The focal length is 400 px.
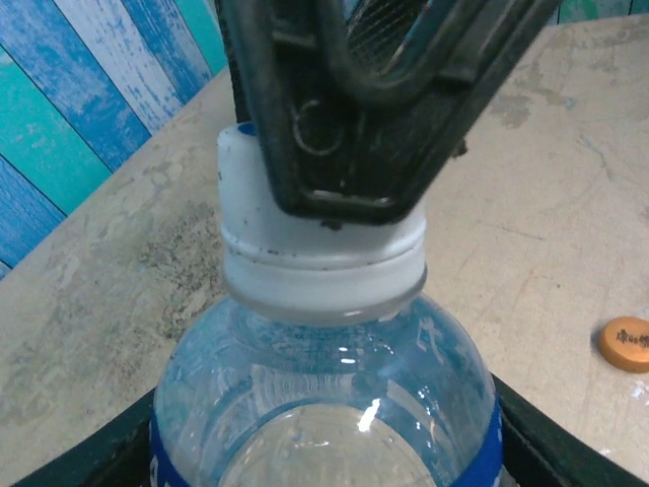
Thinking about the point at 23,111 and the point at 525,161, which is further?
the point at 23,111

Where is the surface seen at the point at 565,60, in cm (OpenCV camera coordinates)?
(26.8, -20.6, 44.0)

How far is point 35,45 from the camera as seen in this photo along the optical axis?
1.662 ft

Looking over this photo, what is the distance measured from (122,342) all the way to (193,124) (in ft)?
1.282

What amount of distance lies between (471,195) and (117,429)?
33.2 cm

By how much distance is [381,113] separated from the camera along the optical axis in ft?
0.161

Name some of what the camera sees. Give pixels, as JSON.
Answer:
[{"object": "clear bottle", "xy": [325, 396]}]

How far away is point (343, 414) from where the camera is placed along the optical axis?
0.199ft

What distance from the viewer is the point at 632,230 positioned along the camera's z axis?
10.85 inches

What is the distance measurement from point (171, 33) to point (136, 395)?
0.613 metres

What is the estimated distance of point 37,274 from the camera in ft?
1.530

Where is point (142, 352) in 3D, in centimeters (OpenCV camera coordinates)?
(-15.7, 9.2, 33.5)

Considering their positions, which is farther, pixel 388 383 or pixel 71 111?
pixel 71 111

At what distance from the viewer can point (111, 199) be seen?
54.0 cm

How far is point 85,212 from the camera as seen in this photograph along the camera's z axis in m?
0.534

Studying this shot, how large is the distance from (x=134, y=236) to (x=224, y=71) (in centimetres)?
43.2

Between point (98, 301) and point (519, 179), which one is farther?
point (98, 301)

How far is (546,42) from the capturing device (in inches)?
18.86
